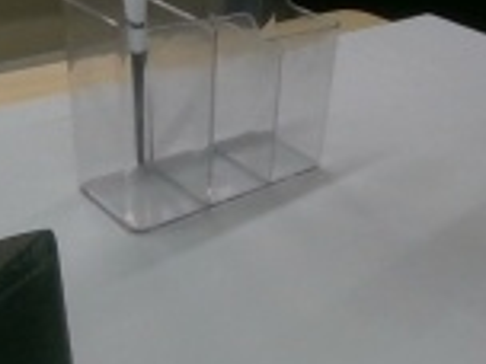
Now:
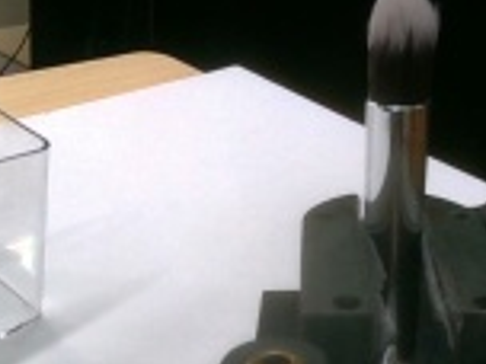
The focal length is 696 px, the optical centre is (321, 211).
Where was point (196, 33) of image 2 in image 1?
hidden
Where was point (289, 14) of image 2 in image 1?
out of view
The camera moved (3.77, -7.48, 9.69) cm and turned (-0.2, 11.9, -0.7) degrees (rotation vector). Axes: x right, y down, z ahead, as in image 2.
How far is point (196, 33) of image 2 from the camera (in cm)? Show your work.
Same point in image 1: hidden, so can't triangulate
Depth by eye ≈ 138.2 cm
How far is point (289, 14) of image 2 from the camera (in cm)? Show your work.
Same point in image 1: out of view, so can't triangulate
Depth by eye ≈ 121.8 cm
